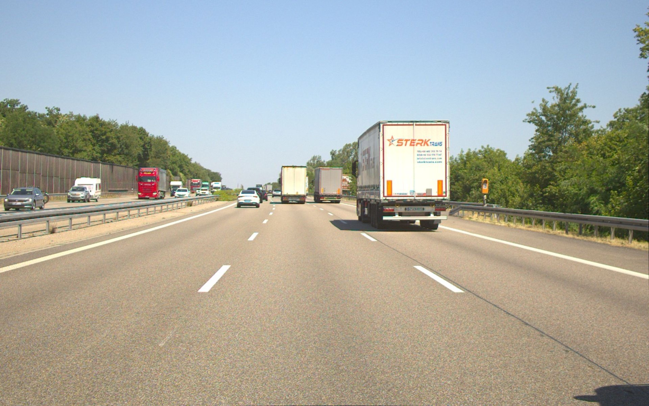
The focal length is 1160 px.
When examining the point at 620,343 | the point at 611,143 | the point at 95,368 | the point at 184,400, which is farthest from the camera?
the point at 611,143

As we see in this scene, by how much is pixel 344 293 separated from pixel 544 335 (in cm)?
501

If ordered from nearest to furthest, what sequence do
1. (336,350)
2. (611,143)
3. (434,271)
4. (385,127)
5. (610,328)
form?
(336,350), (610,328), (434,271), (385,127), (611,143)

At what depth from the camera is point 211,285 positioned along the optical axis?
57.7 ft

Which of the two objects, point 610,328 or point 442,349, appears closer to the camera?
point 442,349

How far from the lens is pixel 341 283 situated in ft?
61.2

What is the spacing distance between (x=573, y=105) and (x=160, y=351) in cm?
5278

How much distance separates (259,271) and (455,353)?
10055 millimetres

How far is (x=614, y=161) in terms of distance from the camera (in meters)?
50.3

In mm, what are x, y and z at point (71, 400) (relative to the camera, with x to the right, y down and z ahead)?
(-1783, 1423, 8240)

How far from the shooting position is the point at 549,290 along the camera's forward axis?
1768 centimetres

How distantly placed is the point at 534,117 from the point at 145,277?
46447 mm

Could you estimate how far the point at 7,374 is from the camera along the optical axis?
9.39 metres

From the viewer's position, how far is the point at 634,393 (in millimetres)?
8682

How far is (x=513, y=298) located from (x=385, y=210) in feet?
102

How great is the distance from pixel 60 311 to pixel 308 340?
3914 mm

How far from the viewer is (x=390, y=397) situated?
8.39 meters

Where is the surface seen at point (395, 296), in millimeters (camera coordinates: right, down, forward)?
(1044, 1374, 16438)

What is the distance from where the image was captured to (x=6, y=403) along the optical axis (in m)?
8.15

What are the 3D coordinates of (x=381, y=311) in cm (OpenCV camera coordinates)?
(73, 138, 1429)

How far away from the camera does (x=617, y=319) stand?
44.9 feet

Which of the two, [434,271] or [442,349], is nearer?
[442,349]

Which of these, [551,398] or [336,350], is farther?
[336,350]
